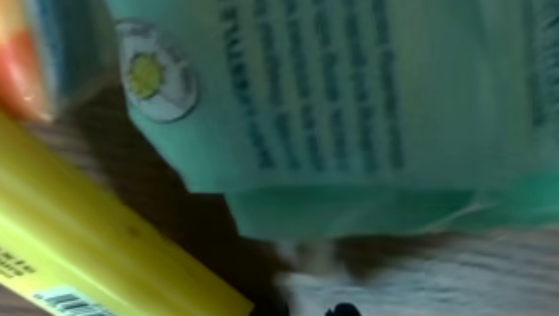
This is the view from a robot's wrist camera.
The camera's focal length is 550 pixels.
- point (x=538, y=76) camera range: 5.9 cm
- line length point (x=331, y=9) to point (x=418, y=110): 1.6 cm
- viewer distance to point (x=24, y=182): 7.7 cm
- measured distance point (x=24, y=182) to point (x=538, y=76): 6.7 cm
- distance from point (x=96, y=165) to point (x=245, y=150): 5.3 cm
- point (x=96, y=165) or point (x=331, y=9) farther away: point (x=96, y=165)
- camera-to-point (x=400, y=180) distance: 6.8 cm
- point (x=245, y=150) depth from viewpoint: 6.9 cm
